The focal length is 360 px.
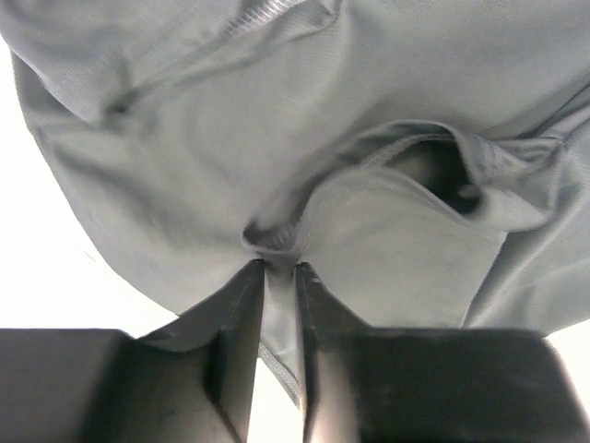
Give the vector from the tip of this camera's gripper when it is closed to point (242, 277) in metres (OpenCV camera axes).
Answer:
(-0.011, 0.000, -0.027)

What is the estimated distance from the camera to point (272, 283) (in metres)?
0.19

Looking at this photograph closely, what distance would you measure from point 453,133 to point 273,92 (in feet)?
0.27

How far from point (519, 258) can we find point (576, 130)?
6.6 cm

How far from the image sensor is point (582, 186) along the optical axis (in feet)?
0.54

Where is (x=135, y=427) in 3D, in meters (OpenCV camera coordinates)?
(-0.019, 0.024, 0.043)

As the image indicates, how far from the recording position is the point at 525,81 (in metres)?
0.15

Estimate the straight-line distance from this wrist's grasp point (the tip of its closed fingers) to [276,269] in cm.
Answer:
4.1

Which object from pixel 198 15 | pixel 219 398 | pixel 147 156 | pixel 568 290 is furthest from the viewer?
pixel 568 290

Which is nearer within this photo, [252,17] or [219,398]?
[219,398]

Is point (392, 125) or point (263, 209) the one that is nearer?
point (392, 125)

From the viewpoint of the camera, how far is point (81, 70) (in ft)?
0.50

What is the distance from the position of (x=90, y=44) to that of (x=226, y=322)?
0.14m

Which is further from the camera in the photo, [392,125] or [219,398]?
[392,125]

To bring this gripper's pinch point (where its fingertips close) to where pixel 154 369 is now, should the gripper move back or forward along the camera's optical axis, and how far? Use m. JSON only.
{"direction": "back", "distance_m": 0.104}

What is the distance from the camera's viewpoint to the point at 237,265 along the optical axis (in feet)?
0.66

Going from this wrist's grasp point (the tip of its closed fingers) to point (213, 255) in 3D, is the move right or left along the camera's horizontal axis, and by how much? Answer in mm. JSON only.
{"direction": "left", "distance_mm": 37}

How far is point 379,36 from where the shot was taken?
0.498 feet

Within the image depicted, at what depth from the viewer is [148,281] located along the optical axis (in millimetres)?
210

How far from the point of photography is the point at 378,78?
16.0 cm

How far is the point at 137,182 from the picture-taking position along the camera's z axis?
0.609 feet

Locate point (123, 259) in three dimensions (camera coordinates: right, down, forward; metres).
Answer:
(-0.094, 0.018, 0.201)

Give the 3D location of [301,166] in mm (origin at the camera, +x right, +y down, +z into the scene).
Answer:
(5, -30, 179)

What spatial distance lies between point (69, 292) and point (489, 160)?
9.44 inches

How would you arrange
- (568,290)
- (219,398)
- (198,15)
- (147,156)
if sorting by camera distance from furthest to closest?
(568,290) → (147,156) → (198,15) → (219,398)

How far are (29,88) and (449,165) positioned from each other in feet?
0.66
